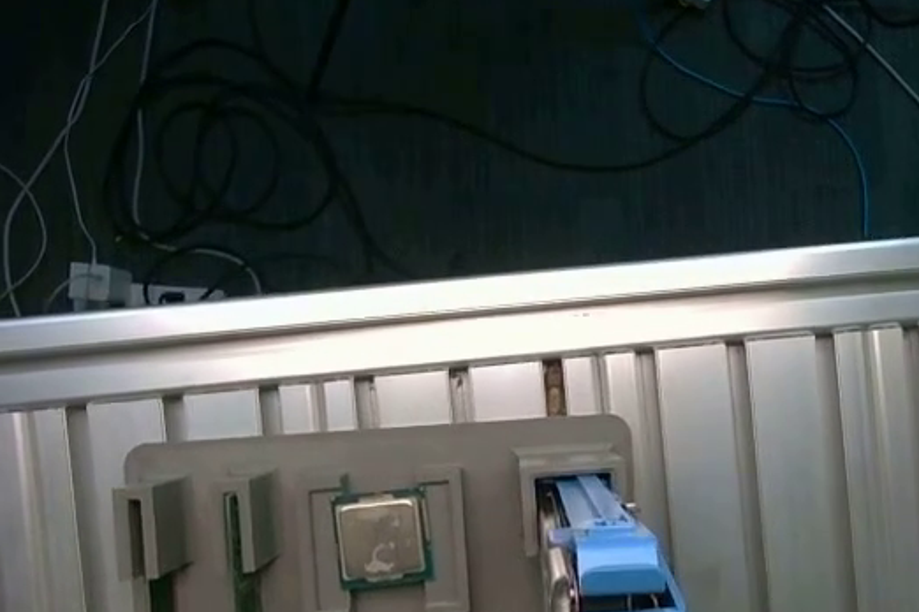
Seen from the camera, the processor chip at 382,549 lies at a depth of 27.5 cm.
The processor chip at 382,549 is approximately 3.4 cm in width.
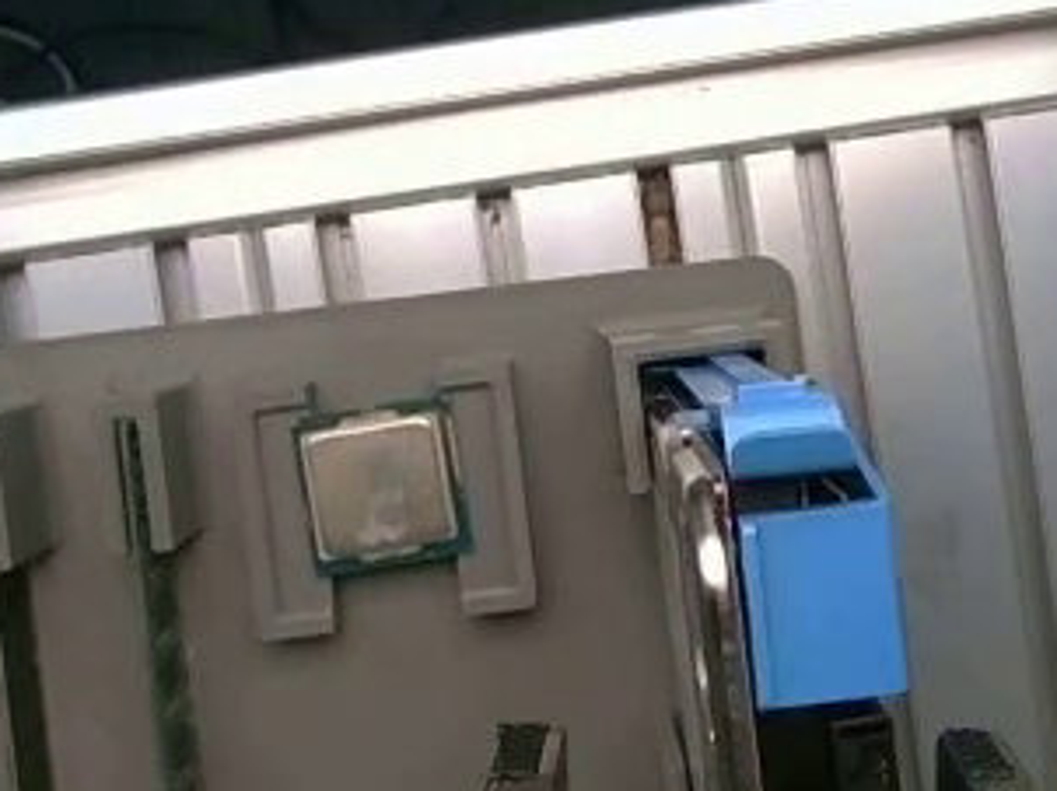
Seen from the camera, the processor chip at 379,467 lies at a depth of 32.2 cm.
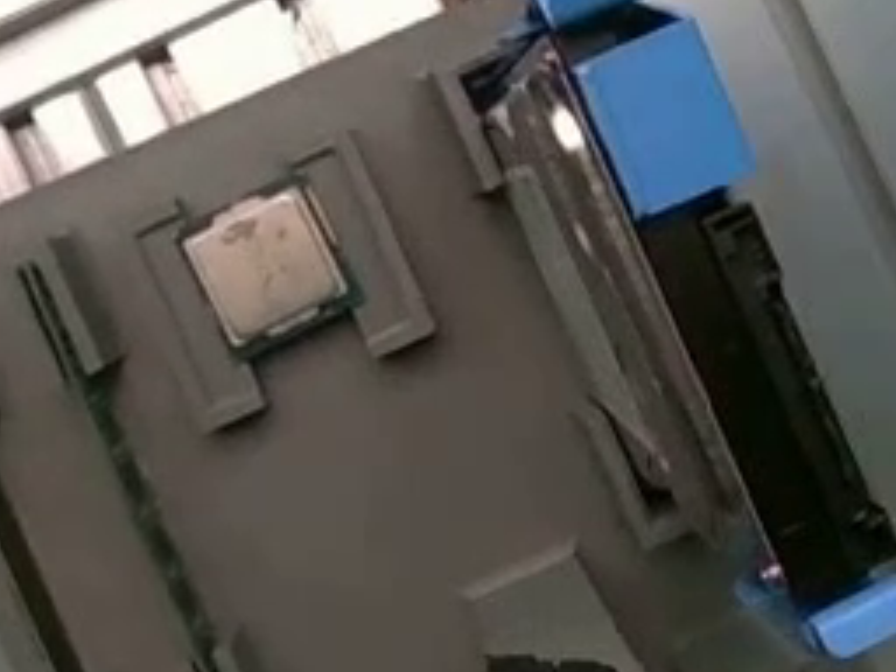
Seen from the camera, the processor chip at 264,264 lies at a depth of 35.2 cm.
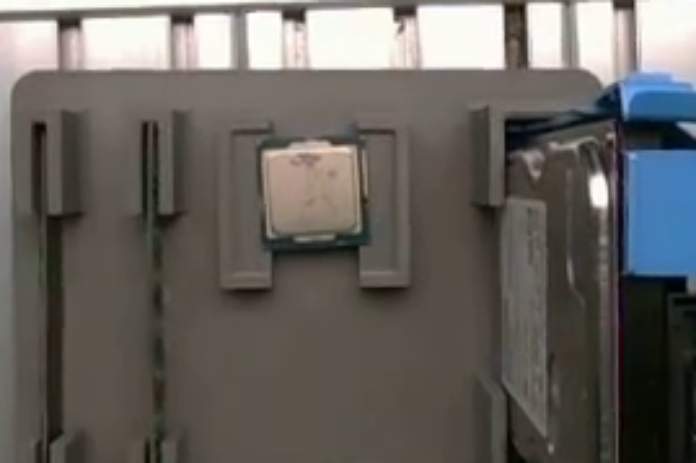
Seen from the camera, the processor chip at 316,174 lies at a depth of 34.8 cm.
